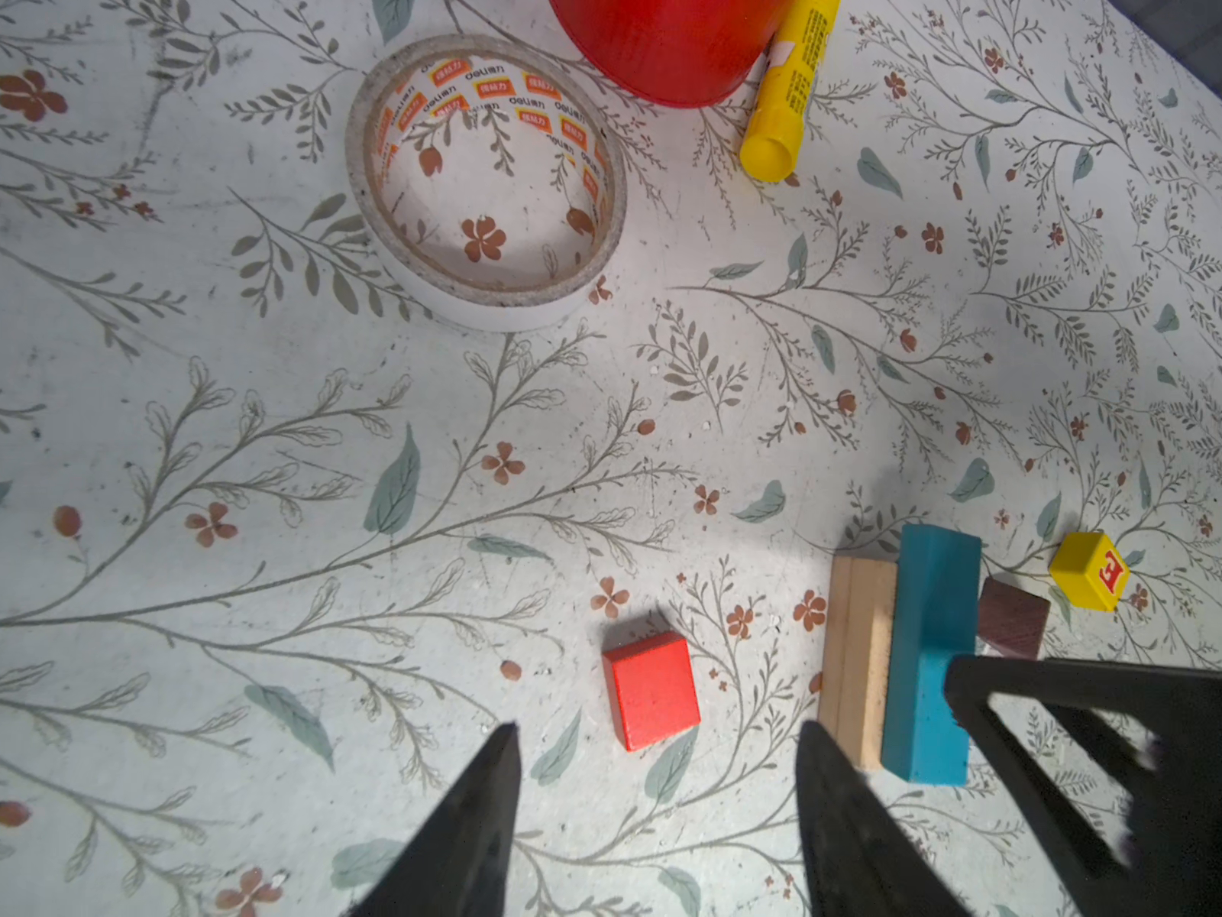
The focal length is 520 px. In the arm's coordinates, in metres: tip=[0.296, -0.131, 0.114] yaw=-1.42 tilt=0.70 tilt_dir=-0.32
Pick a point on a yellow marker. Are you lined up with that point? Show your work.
Yellow marker: at (783, 97)
Spot straight below the gripper: (551, 649)
Offset right in the picture ≈ 0.090 m
Offset up in the picture ≈ 0.213 m
Picture right, in the arm's axes = (cos(yaw), sin(yaw)) = (cos(-1.42), sin(-1.42)) = (0.150, -0.989)
Picture up, in the arm's axes = (-sin(yaw), cos(yaw)) = (0.989, 0.150)
Move = offset right × picture right + offset up × picture up = 0.090 × (0.150, -0.989) + 0.213 × (0.989, 0.150) = (0.224, -0.057) m
New position = tip + move = (0.296, -0.131) + (0.224, -0.057) = (0.520, -0.188) m
Distance to move = √(0.224² + (-0.057)²) = 0.231 m
Lined up (within 0.02 m)? 0.231 ≥ 0.02, so no
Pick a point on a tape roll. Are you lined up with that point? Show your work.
Tape roll: at (486, 181)
Spot straight below the gripper: (551, 649)
Offset right in the picture ≈ -0.030 m
Offset up in the picture ≈ 0.164 m
Picture right, in the arm's axes = (cos(yaw), sin(yaw)) = (cos(-1.42), sin(-1.42)) = (0.150, -0.989)
Picture up, in the arm's axes = (-sin(yaw), cos(yaw)) = (0.989, 0.150)
Move = offset right × picture right + offset up × picture up = -0.030 × (0.150, -0.989) + 0.164 × (0.989, 0.150) = (0.158, 0.054) m
New position = tip + move = (0.296, -0.131) + (0.158, 0.054) = (0.454, -0.077) m
Distance to move = √(0.158² + 0.054²) = 0.167 m
Lined up (within 0.02 m)? 0.167 ≥ 0.02, so no
